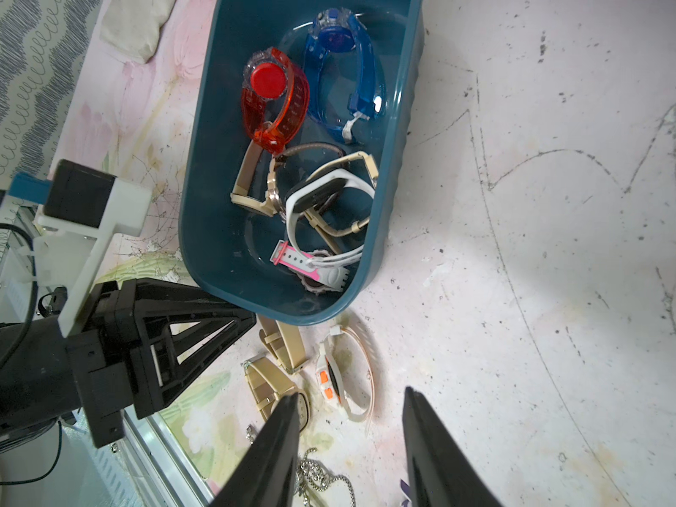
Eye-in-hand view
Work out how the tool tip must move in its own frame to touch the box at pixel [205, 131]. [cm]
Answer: 11.6 cm to the left, then 6.4 cm up, then 17.9 cm forward
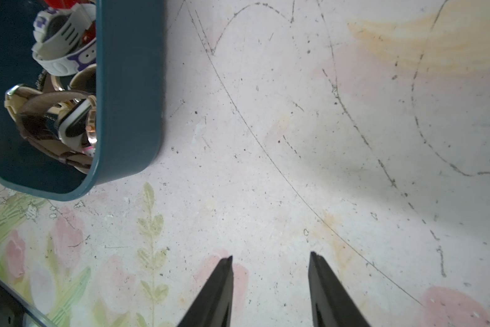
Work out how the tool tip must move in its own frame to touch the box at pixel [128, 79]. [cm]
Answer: 10.6 cm to the left, then 6.2 cm up, then 9.8 cm forward
